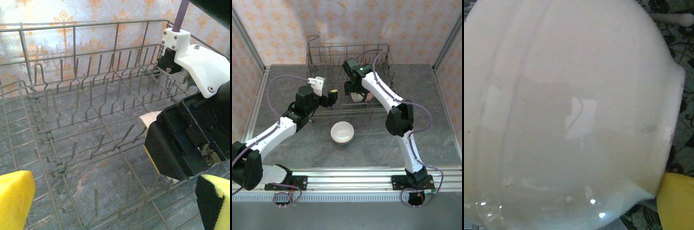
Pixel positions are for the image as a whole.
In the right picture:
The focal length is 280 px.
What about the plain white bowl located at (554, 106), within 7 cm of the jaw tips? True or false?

True.

